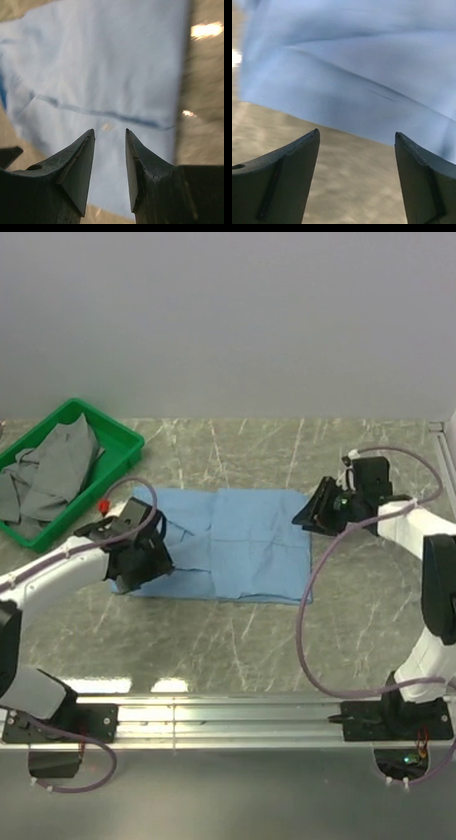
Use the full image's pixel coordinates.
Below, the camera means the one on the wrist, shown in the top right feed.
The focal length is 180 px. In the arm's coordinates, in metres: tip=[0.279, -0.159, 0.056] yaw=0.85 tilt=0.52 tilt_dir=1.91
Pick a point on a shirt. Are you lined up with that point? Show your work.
Shirt: pixel (378, 70)
Going straight down, the gripper lands at: (347, 114)
Error right in the image ≈ 0.030 m
Error up in the image ≈ 0.043 m
Image right, in the arm's axes = (cos(yaw), sin(yaw)) = (cos(0.85), sin(0.85)) = (0.660, 0.751)
Image up, in the arm's axes = (-sin(yaw), cos(yaw)) = (-0.751, 0.660)
Move = error right × image right + error up × image up = 0.030 × (0.660, 0.751) + 0.043 × (-0.751, 0.660) = (-0.012, 0.051) m
New position = tip + move = (0.279, -0.159) + (-0.012, 0.051) = (0.267, -0.108) m
Distance to move = √((-0.012)² + 0.051²) = 0.052 m
Lined up (within 0.02 m)? 0.052 ≥ 0.02, so no
